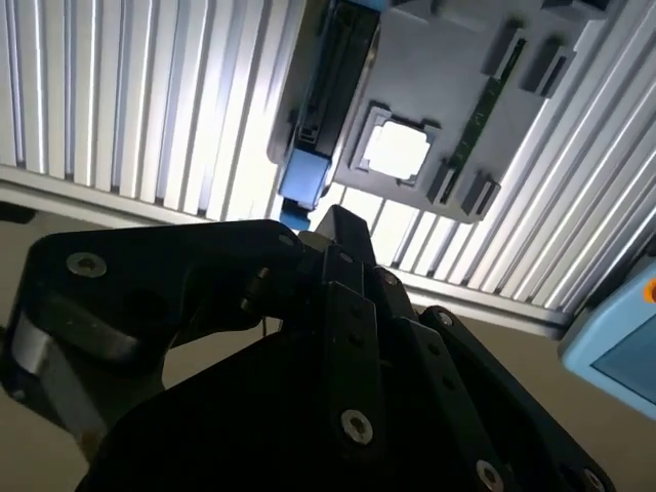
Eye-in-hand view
Which is the more faraway one, the surface at (x=610, y=275) or the surface at (x=83, y=355)? -> surface at (x=610, y=275)
Which sits closer to the camera, the surface at (x=584, y=276) or the surface at (x=442, y=62), in this frame? -> surface at (x=442, y=62)
So how much further back is the surface at (x=599, y=294) than the surface at (x=218, y=262), then in meters? -> 0.346
What is the depth value of the surface at (x=70, y=300) in meters? -> 0.065
